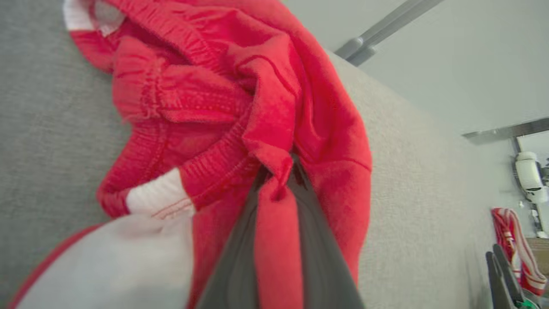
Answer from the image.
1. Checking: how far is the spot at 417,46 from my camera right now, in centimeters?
55.5 cm
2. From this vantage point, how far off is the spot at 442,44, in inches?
21.2 in
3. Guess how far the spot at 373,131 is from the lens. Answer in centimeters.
24.2 cm
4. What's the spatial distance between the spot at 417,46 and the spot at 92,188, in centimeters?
72.4 cm
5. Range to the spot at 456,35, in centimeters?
50.6 cm
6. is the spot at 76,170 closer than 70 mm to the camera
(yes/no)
no
